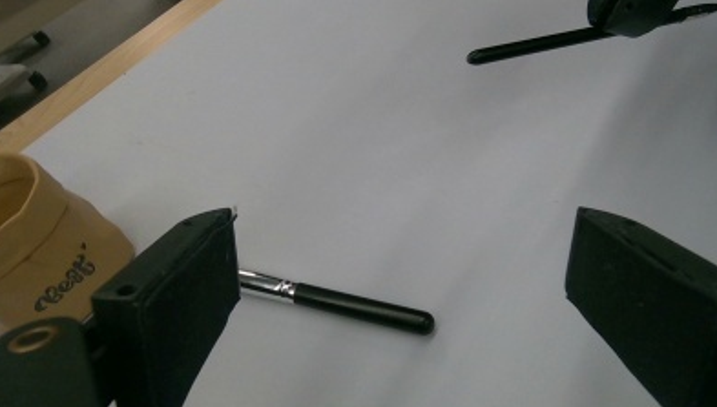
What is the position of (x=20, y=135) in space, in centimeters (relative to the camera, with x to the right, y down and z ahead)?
(-32.8, -6.6, 38.5)

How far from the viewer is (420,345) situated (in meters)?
0.193

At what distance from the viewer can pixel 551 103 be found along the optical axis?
265 millimetres

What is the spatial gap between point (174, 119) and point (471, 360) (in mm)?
287

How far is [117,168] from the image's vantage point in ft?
1.002

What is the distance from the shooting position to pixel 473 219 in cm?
22.7

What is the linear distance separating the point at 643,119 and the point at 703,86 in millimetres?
48

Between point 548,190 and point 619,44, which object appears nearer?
point 548,190

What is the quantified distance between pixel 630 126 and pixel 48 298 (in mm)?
347

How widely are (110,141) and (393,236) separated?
0.253m

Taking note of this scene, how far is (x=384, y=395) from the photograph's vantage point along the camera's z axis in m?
0.184

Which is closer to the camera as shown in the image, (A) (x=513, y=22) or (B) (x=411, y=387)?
(B) (x=411, y=387)

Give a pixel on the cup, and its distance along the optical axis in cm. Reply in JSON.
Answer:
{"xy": [31, 232], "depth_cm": 19.2}

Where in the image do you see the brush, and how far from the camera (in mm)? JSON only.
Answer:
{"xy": [340, 302], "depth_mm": 203}

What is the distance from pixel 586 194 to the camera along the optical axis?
0.223 m

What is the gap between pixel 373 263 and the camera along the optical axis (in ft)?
0.733

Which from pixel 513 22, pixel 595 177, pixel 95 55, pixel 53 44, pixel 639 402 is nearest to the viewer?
pixel 639 402

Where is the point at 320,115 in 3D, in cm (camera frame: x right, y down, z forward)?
(-2.9, -6.6, 29.8)

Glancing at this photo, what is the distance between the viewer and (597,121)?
0.821ft
